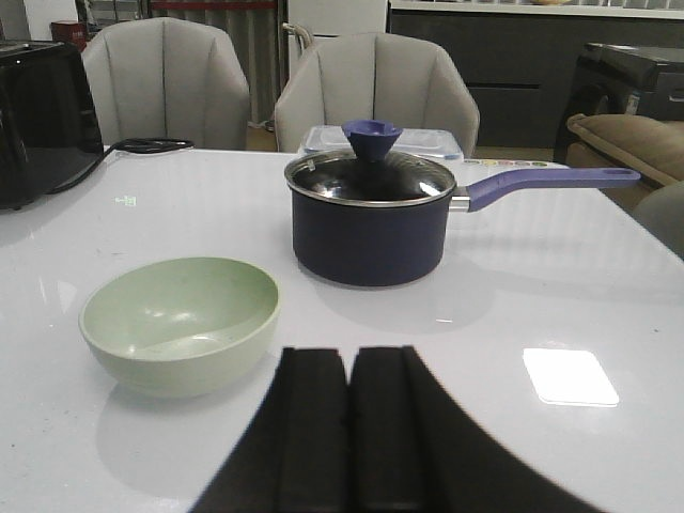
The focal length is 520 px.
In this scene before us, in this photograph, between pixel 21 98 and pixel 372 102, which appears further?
pixel 372 102

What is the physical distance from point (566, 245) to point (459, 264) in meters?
0.15

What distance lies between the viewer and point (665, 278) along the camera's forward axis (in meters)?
0.54

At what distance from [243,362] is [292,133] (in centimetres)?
94.8

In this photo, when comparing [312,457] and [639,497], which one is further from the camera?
[639,497]

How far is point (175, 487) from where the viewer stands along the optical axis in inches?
11.88

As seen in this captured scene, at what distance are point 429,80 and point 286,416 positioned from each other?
1.27m

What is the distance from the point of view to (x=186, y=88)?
4.852 ft

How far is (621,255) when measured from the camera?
1.930 feet

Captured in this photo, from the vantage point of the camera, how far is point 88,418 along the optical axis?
347 mm

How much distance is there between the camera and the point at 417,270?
50.8 centimetres

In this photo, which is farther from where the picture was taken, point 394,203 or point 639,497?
point 394,203

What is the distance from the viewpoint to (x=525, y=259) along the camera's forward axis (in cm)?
57.3

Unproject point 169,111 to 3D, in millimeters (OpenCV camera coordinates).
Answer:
(-482, -378, 1508)

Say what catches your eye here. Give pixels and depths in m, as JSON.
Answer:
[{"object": "long handle", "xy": [546, 183], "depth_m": 0.517}]

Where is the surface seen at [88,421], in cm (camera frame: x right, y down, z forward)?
(-16.2, 11.5, 34.4)

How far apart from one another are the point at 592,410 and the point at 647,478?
5.6cm

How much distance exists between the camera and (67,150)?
711 mm
